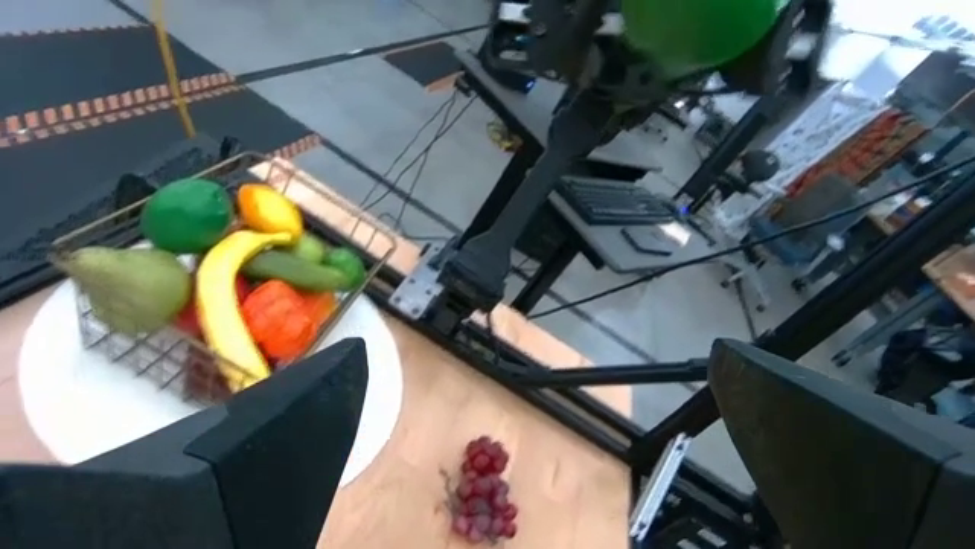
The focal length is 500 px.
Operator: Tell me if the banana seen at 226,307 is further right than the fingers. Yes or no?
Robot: no
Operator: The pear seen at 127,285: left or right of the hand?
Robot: left
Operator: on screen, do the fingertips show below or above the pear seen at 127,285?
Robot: below
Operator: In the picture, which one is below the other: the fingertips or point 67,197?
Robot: the fingertips
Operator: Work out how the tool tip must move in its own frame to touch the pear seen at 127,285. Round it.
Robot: left: 32 cm, down: 9 cm and forward: 29 cm
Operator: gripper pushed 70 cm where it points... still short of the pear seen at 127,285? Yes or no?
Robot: no
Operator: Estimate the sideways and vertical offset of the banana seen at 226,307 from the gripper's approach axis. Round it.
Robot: left: 26 cm and down: 12 cm
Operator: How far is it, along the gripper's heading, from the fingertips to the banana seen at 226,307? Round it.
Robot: 32 cm
